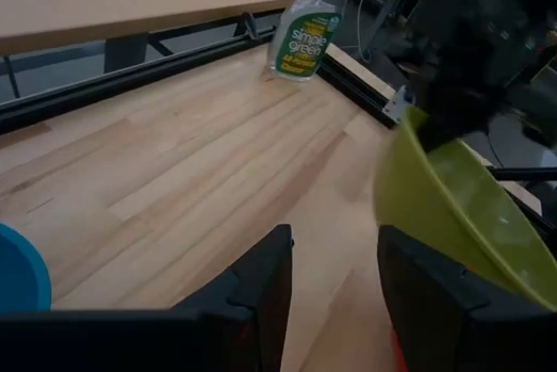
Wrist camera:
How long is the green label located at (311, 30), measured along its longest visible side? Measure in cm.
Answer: 12.2
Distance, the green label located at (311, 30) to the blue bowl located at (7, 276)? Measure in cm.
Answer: 55.3
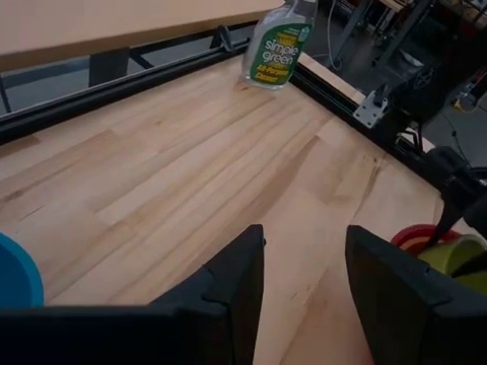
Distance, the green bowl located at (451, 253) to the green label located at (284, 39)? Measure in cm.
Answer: 47.4
